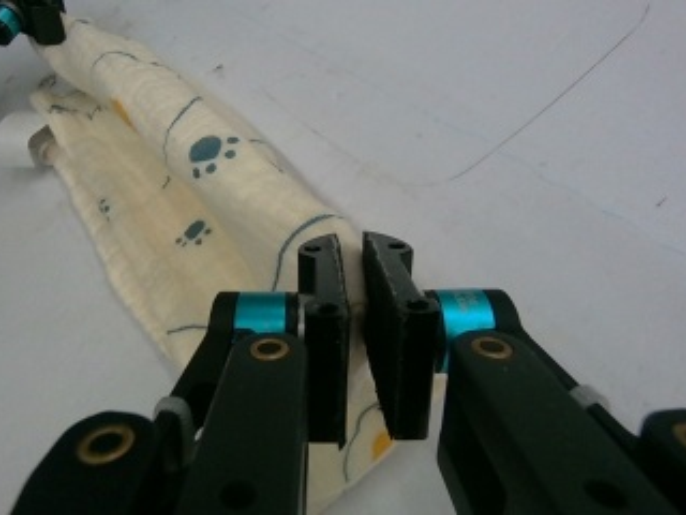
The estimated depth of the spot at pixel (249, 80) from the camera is 0.251 metres.
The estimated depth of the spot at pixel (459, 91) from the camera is 0.204 metres.
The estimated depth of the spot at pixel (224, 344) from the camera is 0.078 metres.
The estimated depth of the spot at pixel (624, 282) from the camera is 0.145 metres.
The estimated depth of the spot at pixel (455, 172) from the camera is 0.182 metres.
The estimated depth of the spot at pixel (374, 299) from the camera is 0.097 metres.
